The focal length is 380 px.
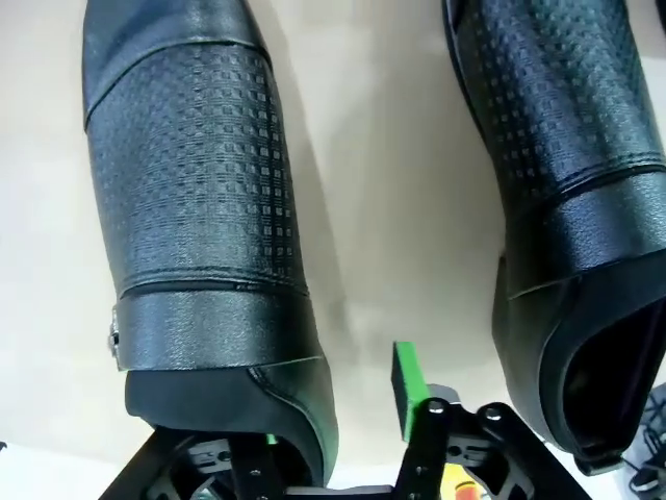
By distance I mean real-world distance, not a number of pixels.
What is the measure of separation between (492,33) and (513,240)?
0.241ft

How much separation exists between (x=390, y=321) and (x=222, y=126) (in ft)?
0.451

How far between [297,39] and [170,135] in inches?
2.70

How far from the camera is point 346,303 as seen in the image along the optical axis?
19.8 centimetres

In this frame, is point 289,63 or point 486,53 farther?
point 289,63

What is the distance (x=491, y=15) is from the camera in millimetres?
99

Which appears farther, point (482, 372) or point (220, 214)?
point (482, 372)

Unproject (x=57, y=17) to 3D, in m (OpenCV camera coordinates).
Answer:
(-0.134, -0.117, 0.119)

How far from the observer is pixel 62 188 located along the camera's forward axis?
6.47 inches

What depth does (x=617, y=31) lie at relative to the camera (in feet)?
0.270

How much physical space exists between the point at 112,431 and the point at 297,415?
0.276 m

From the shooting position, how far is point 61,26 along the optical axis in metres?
0.122

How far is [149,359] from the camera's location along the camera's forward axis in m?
0.097

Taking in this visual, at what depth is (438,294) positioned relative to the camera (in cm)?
19.4

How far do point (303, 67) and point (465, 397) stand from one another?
0.222 meters

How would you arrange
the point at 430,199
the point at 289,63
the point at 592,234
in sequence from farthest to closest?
the point at 430,199, the point at 289,63, the point at 592,234

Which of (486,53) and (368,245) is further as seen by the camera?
(368,245)

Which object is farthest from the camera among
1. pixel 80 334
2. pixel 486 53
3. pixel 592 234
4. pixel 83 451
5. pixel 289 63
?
pixel 83 451

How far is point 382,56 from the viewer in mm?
138

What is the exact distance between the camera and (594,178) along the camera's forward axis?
0.089 m

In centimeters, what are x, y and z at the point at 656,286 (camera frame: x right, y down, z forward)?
(8.7, 0.8, 7.5)

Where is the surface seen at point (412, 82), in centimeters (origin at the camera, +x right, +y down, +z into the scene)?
(3.3, -7.3, 14.3)

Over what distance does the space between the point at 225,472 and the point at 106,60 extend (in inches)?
5.64
